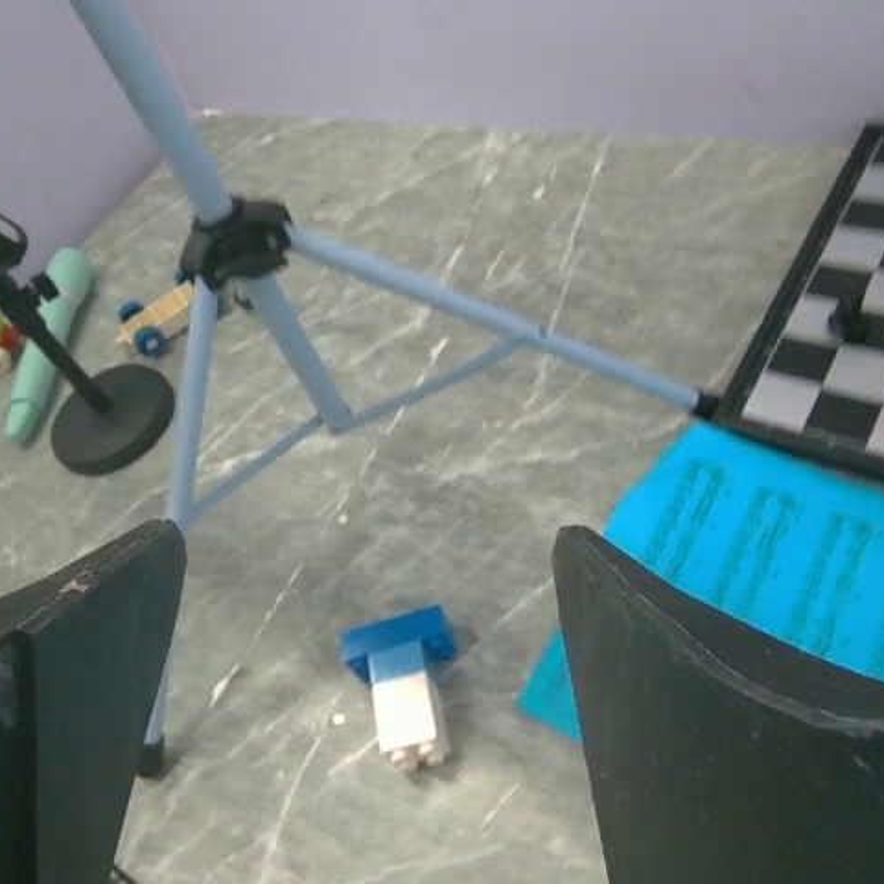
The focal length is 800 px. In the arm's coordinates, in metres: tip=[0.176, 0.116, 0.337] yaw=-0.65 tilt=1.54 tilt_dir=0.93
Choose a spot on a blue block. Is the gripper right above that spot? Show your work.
Blue block: pixel (420, 627)
Where the gripper would land: (587, 870)
Error right in the picture ~ -0.074 m
Error up in the picture ~ 0.127 m
Picture right, in the arm's axes = (cos(yaw), sin(yaw)) = (cos(-0.65), sin(-0.65)) = (0.796, -0.605)
Picture up, in the arm's axes = (-sin(yaw), cos(yaw)) = (0.605, 0.796)
Move = error right * picture right + error up * picture up = -0.074 * (0.796, -0.605) + 0.127 * (0.605, 0.796) = (0.018, 0.146) m
Target = tip + move = (0.176, 0.116) + (0.018, 0.146) = (0.194, 0.262) m
Length of the move = sqrt(0.018**2 + 0.146**2) = 0.147 m
Lined up (within 0.02 m)? 0.147 >= 0.02, so no
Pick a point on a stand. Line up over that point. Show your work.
Stand: pixel (245, 234)
Where the gripper would land: (587, 870)
Error right in the picture ~ -0.105 m
Error up in the picture ~ 0.258 m
Picture right, in the arm's axes = (cos(yaw), sin(yaw)) = (cos(-0.65), sin(-0.65)) = (0.796, -0.605)
Picture up, in the arm's axes = (-sin(yaw), cos(yaw)) = (0.605, 0.796)
Move = error right * picture right + error up * picture up = -0.105 * (0.796, -0.605) + 0.258 * (0.605, 0.796) = (0.073, 0.269) m
Target = tip + move = (0.176, 0.116) + (0.073, 0.269) = (0.249, 0.385) m
Length of the move = sqrt(0.073**2 + 0.269**2) = 0.279 m
Lined up to begin with (within 0.02 m)? 0.279 >= 0.02, so no
